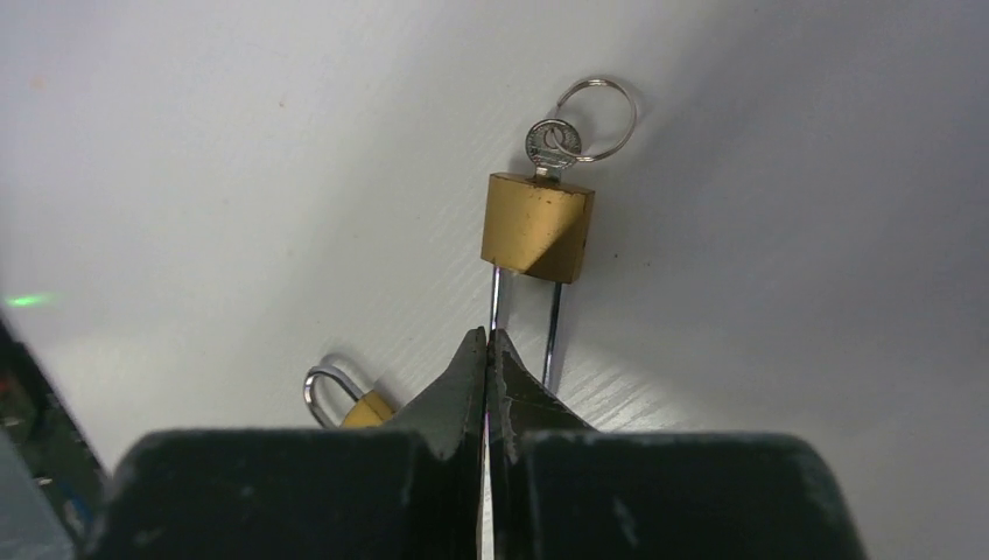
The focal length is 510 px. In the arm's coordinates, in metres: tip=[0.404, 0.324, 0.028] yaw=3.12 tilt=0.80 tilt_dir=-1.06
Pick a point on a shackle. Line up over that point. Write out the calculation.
Shackle: at (551, 333)
Going straight down, the gripper lands at: (511, 323)
Gap right in the image: about 0.015 m
Gap up in the image: about 0.000 m
Image right, in the arm's axes = (cos(yaw), sin(yaw)) = (cos(3.12), sin(3.12)) = (-1.000, 0.022)
Image up, in the arm's axes = (-sin(yaw), cos(yaw)) = (-0.022, -1.000)
Move = gap right * image right + gap up * image up = 0.015 * (-1.000, 0.022) + 0.000 * (-0.022, -1.000) = (-0.015, 0.000) m
Goal = tip + move = (0.404, 0.324) + (-0.015, 0.000) = (0.389, 0.324) m
Length of the move = sqrt((-0.015)^2 + 0.000^2) = 0.015 m
Lined up to begin with (within 0.02 m)? 0.015 < 0.02, so yes
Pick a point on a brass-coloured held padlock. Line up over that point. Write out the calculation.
Brass-coloured held padlock: at (537, 228)
Going straight down, the gripper lands at: (511, 323)
Gap right in the image: about 0.016 m
Gap up in the image: about 0.034 m
Image right, in the arm's axes = (cos(yaw), sin(yaw)) = (cos(3.12), sin(3.12)) = (-1.000, 0.022)
Image up, in the arm's axes = (-sin(yaw), cos(yaw)) = (-0.022, -1.000)
Move = gap right * image right + gap up * image up = 0.016 * (-1.000, 0.022) + 0.034 * (-0.022, -1.000) = (-0.017, -0.034) m
Goal = tip + move = (0.404, 0.324) + (-0.017, -0.034) = (0.387, 0.290) m
Length of the move = sqrt((-0.017)^2 + (-0.034)^2) = 0.038 m
Lined up to begin with (within 0.02 m)? 0.038 >= 0.02, so no
